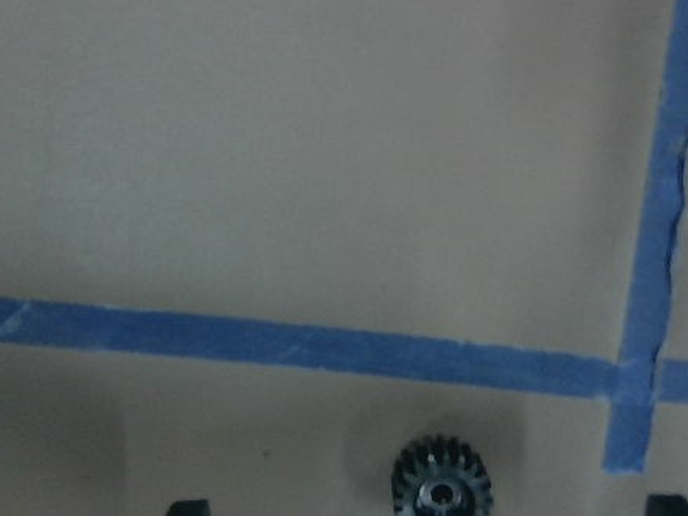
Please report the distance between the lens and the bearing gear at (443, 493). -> 6.3 in.
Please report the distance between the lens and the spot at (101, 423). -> 6.4 in.
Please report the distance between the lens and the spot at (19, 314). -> 6.3 in.
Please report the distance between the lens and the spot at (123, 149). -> 6.1 in.
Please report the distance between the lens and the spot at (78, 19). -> 6.0 in.
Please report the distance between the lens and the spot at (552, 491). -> 6.5 in.
